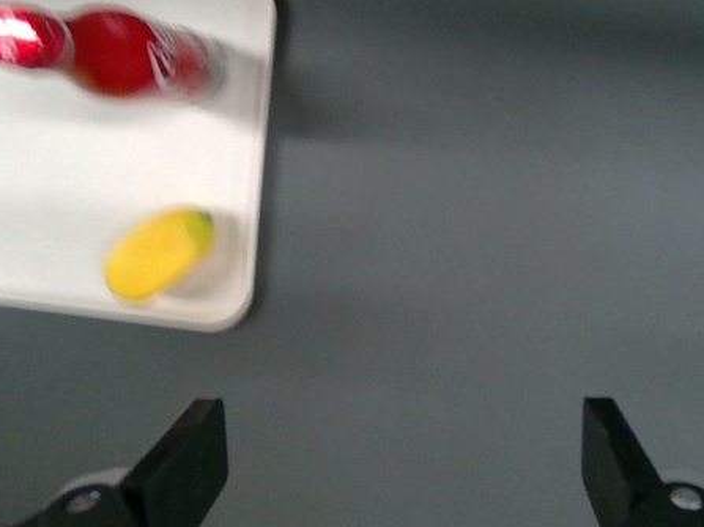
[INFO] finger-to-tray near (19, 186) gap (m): 0.424
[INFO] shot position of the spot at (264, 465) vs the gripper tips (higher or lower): lower
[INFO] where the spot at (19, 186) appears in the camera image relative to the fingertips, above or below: above
